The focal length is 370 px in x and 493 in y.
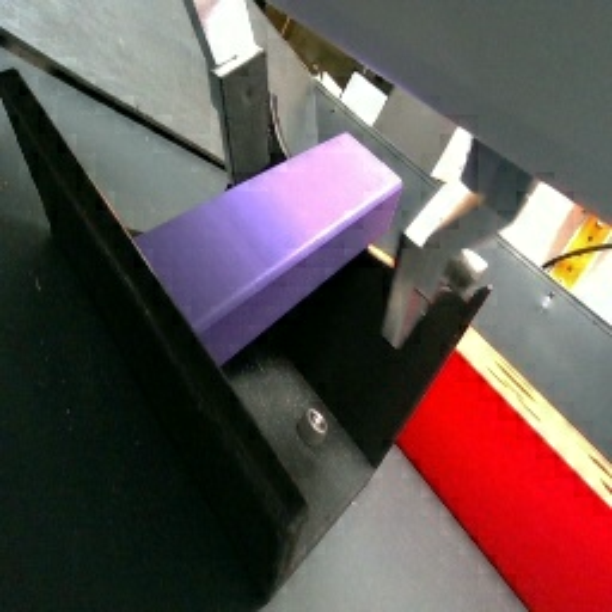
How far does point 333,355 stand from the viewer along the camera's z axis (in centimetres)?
15.8

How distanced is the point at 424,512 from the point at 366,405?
0.052 metres

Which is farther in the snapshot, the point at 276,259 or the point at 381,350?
the point at 381,350

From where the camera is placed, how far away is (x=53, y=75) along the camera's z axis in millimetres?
262

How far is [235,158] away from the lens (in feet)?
0.542

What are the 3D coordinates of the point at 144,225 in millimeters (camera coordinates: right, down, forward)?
(-78, -30, 189)

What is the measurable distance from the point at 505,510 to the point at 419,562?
62 millimetres

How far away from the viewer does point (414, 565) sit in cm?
13.5

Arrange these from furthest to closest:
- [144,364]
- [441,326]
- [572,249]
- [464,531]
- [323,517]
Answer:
[572,249]
[464,531]
[441,326]
[323,517]
[144,364]

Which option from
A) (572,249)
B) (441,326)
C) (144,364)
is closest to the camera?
(144,364)

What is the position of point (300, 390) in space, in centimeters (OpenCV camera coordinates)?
(0.0, 2.6, 15.3)

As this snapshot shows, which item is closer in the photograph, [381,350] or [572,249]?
[381,350]

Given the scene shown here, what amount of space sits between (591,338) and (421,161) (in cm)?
35.4

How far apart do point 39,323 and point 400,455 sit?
6.42 inches

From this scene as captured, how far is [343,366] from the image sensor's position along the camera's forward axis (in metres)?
0.155

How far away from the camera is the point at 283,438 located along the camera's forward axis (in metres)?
0.124

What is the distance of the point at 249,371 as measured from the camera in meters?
0.140

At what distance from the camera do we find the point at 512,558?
0.170m

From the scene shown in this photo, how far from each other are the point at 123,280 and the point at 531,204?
661 millimetres

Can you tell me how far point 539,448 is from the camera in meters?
0.166

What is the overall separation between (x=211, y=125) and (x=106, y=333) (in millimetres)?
320

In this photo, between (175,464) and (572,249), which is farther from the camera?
(572,249)

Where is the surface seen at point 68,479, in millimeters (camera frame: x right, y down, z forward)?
(-49, 28, 78)
